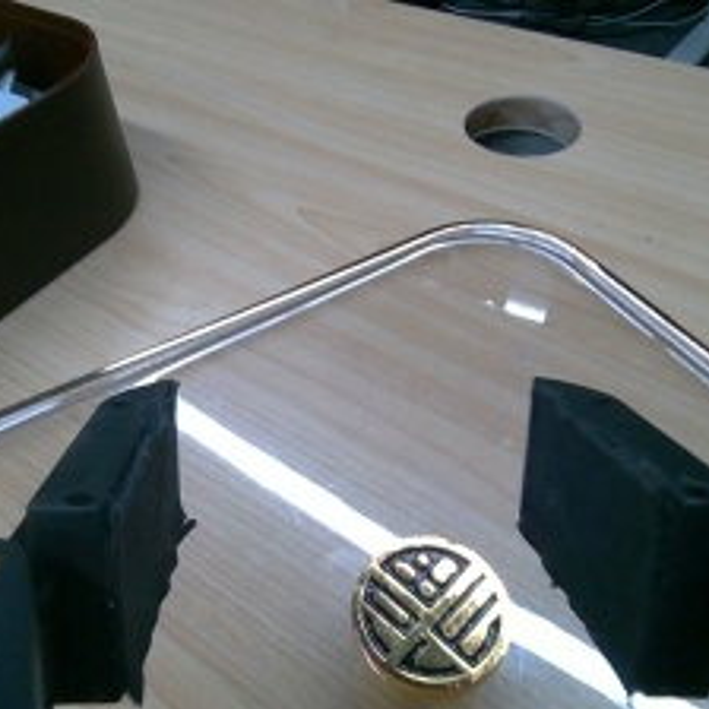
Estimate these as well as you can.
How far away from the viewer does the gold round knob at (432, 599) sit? Approximately 14.3 centimeters.
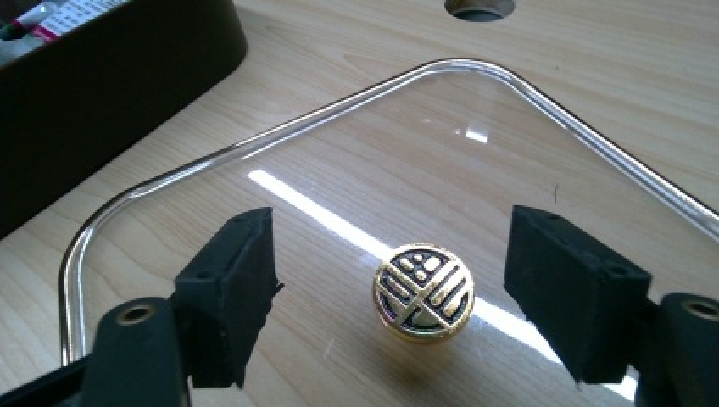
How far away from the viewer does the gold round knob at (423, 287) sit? Approximately 11.6 centimeters.
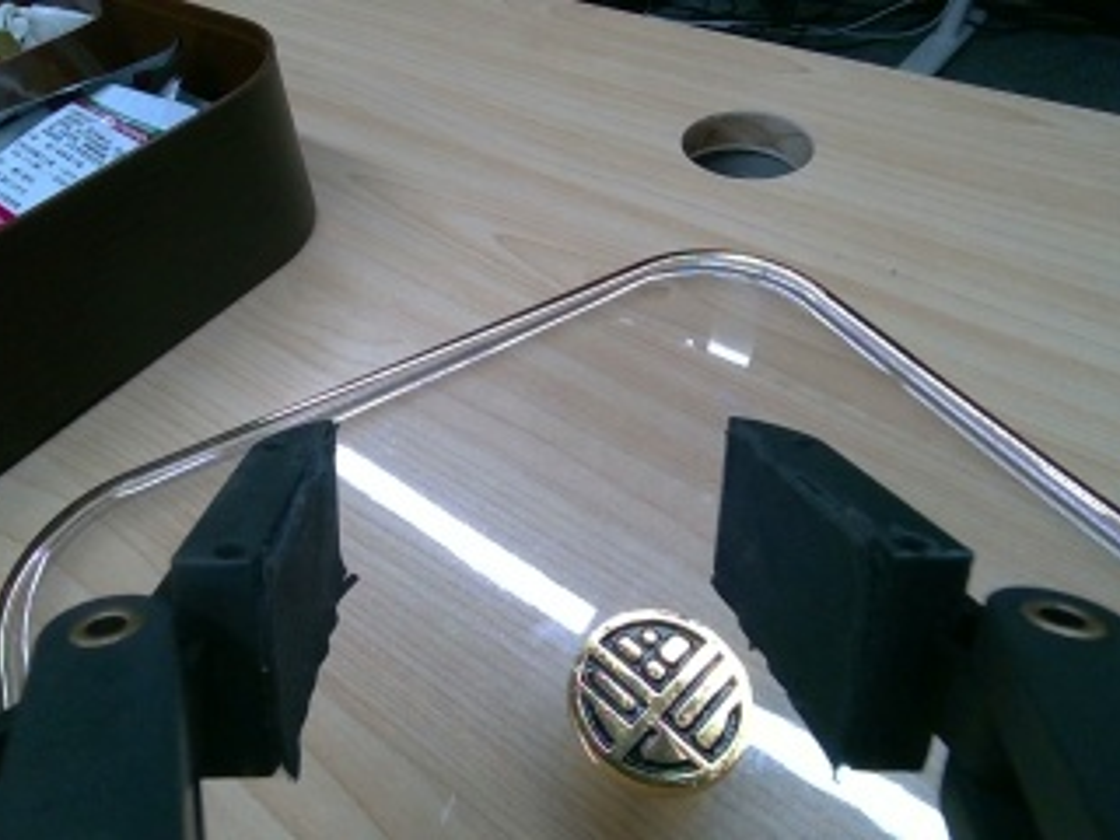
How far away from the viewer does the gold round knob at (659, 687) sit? Approximately 13.7 centimeters.
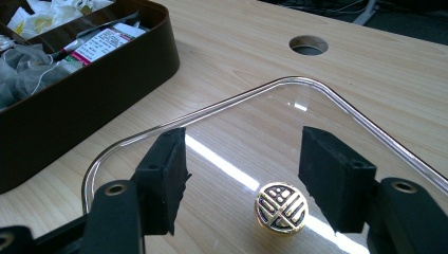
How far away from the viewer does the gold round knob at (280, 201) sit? Approximately 14.2 centimeters.
